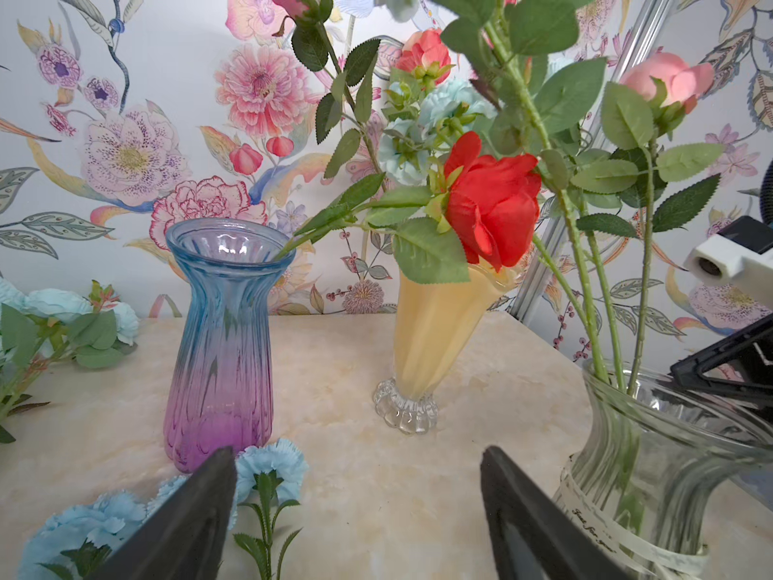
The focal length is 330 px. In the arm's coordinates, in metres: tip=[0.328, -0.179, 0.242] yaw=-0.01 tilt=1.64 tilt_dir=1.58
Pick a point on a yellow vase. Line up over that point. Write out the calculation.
Yellow vase: at (436, 326)
Going straight down, the gripper lands: below the image
Offset right in the image ~ 0.103 m
Offset up in the image ~ 0.241 m
Image right, in the arm's axes = (cos(yaw), sin(yaw)) = (cos(-0.01), sin(-0.01)) = (1.000, -0.010)
Image up, in the arm's axes = (-sin(yaw), cos(yaw)) = (0.010, 1.000)
Move = offset right * image right + offset up * image up = 0.103 * (1.000, -0.010) + 0.241 * (0.010, 1.000) = (0.105, 0.240) m
Target = tip + move = (0.328, -0.179) + (0.105, 0.240) = (0.433, 0.061) m
Distance to move = sqrt(0.105**2 + 0.240**2) = 0.262 m
Lined up before the move (within 0.02 m)? 0.262 >= 0.02, so no
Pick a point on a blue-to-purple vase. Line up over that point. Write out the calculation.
Blue-to-purple vase: at (221, 352)
Going straight down, the gripper lands: below the image
Offset right in the image ~ -0.097 m
Offset up in the image ~ 0.160 m
Image right, in the arm's axes = (cos(yaw), sin(yaw)) = (cos(-0.01), sin(-0.01)) = (1.000, -0.010)
Image up, in the arm's axes = (-sin(yaw), cos(yaw)) = (0.010, 1.000)
Move = offset right * image right + offset up * image up = -0.097 * (1.000, -0.010) + 0.160 * (0.010, 1.000) = (-0.095, 0.161) m
Target = tip + move = (0.328, -0.179) + (-0.095, 0.161) = (0.233, -0.018) m
Distance to move = sqrt((-0.095)**2 + 0.161**2) = 0.187 m
Lined up before the move (within 0.02 m)? 0.187 >= 0.02, so no
